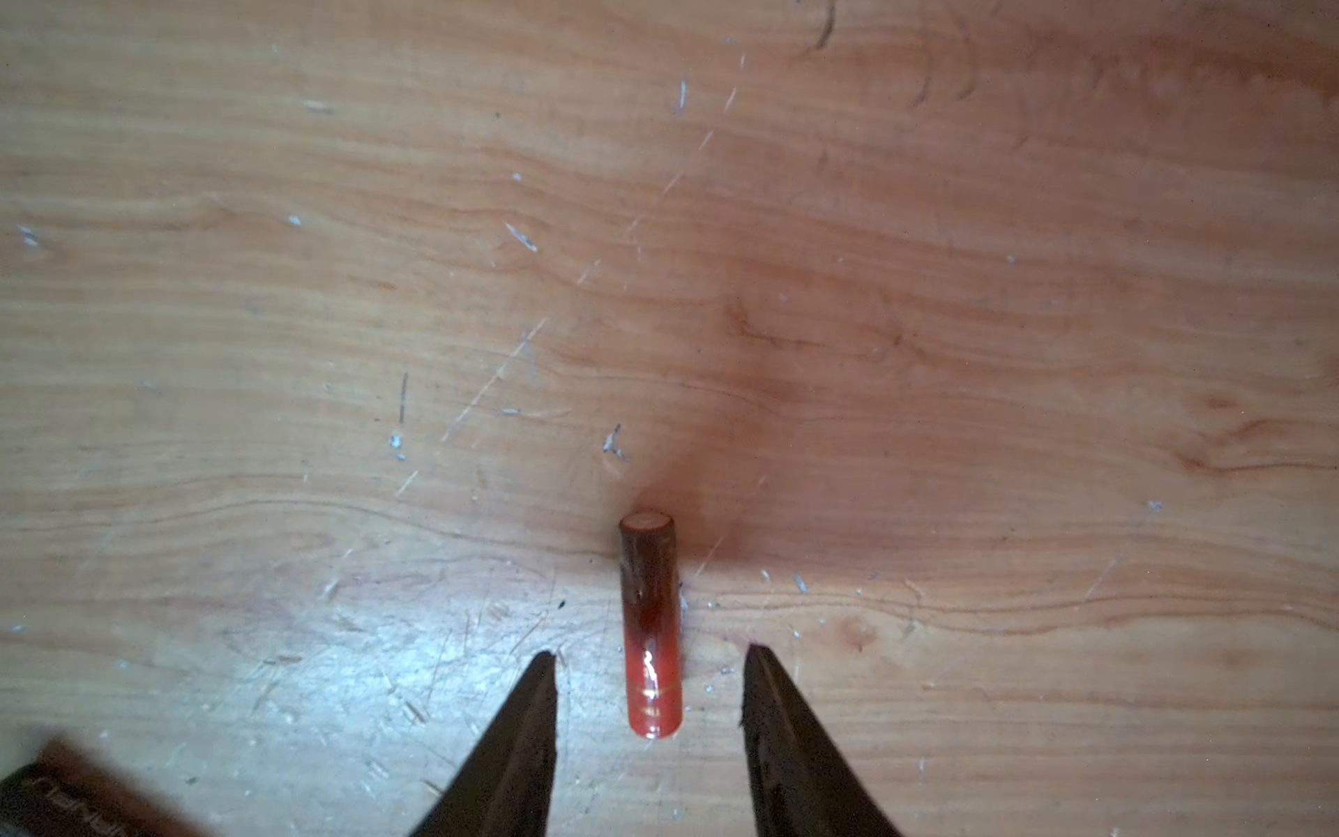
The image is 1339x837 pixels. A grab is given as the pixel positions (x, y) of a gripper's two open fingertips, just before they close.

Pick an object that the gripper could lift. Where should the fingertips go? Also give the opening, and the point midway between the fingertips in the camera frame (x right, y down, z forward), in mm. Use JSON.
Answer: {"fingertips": [[577, 616], [723, 607]], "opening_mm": 37, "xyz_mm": [-1, 48, 118]}

